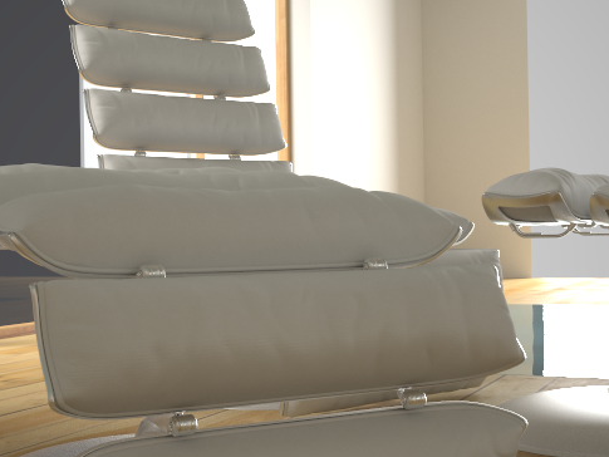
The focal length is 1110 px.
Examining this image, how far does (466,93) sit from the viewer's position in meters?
7.79

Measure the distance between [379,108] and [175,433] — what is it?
606cm

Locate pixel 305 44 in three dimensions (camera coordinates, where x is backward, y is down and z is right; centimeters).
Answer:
(-598, -99, 1)

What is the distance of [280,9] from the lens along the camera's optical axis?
5974 mm

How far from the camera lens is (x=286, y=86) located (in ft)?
19.6

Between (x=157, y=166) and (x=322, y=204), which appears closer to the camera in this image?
(x=322, y=204)

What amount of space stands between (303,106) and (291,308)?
493 cm

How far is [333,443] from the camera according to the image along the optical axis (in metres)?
1.14

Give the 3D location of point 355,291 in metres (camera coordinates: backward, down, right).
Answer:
(-1.16, 0.07, 0.05)

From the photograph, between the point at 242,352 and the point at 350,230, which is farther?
the point at 350,230

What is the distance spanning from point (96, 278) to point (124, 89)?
1.51m

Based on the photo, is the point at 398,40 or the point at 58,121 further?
the point at 398,40

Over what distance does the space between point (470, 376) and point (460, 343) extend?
78 mm

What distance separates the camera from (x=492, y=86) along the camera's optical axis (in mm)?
7726

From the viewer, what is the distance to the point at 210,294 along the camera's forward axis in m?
1.07

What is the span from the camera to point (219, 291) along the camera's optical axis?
1.07 metres

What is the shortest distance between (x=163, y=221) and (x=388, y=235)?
0.95ft

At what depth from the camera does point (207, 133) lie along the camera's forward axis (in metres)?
2.61

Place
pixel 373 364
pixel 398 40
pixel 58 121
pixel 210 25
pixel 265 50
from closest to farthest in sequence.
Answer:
pixel 373 364 < pixel 210 25 < pixel 58 121 < pixel 265 50 < pixel 398 40

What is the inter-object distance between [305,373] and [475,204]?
677 centimetres

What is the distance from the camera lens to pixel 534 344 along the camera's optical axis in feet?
10.8

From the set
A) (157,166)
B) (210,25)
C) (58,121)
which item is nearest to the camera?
(157,166)

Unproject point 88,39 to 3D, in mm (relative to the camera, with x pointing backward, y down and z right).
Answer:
(-2480, -424, -485)
